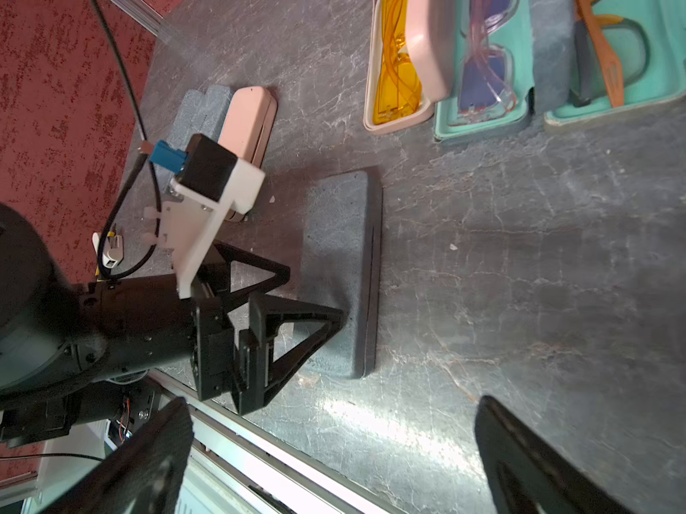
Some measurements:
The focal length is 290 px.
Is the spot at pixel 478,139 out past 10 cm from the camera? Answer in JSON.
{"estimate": true}
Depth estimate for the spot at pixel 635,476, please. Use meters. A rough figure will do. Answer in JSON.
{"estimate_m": 0.16}
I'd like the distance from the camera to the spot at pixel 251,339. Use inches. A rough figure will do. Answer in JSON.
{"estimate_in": 7}
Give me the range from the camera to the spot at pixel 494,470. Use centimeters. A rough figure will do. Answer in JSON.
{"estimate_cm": 9}
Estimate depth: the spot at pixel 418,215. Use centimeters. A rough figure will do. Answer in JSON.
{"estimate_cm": 25}
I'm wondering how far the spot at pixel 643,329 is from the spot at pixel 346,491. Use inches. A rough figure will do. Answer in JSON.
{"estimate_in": 9}
